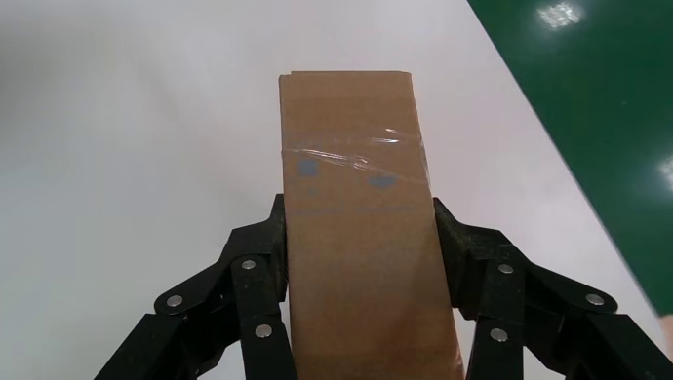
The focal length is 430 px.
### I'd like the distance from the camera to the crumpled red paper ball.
I can't answer that: there isn't a crumpled red paper ball in the photo.

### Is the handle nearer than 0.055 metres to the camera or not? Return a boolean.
The camera can't see the handle from here.

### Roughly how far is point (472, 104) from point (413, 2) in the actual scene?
0.141 metres.

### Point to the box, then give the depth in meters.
(360, 248), 0.137 metres

